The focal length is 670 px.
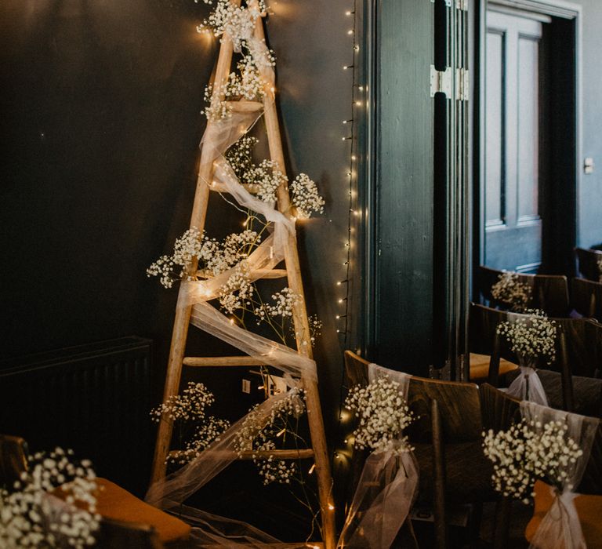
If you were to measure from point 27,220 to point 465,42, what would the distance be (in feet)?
6.90

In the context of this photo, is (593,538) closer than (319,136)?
Yes

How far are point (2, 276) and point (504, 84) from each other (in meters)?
3.53

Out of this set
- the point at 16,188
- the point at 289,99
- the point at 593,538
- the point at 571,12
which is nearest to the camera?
the point at 593,538

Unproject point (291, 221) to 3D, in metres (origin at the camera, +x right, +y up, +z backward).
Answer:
(-0.04, 0.23, -2.92)

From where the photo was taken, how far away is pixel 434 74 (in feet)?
9.87

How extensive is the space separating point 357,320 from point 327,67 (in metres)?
1.11

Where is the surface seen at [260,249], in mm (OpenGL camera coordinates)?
(-180, 114, -2977)

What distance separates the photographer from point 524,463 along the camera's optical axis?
1994 mm

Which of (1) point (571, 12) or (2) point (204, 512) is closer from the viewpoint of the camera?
(2) point (204, 512)

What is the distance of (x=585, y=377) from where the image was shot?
344 cm

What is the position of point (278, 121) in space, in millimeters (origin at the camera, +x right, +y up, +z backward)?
(-107, 728, -3186)

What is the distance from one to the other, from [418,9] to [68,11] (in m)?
1.47

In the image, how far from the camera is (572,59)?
199 inches

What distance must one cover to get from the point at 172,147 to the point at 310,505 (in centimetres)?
178

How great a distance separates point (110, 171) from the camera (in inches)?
114

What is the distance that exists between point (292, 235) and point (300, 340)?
459 millimetres

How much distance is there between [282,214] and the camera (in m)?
2.91

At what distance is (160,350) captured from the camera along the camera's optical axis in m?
3.12

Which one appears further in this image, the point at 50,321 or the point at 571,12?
the point at 571,12

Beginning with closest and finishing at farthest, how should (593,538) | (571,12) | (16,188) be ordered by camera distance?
(593,538), (16,188), (571,12)

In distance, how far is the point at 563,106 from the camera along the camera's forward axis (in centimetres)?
511

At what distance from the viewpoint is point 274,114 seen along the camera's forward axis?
2.95m
